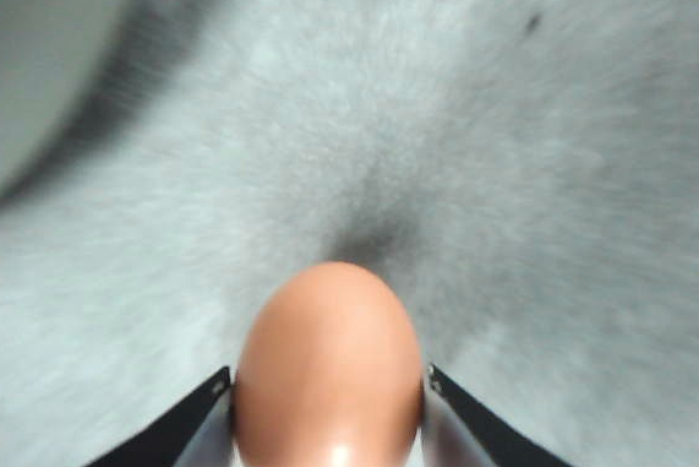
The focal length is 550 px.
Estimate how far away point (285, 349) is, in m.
0.11
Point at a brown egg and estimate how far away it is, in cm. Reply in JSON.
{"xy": [327, 389], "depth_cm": 10.5}
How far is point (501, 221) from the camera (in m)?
0.16
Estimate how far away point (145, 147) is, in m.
0.17
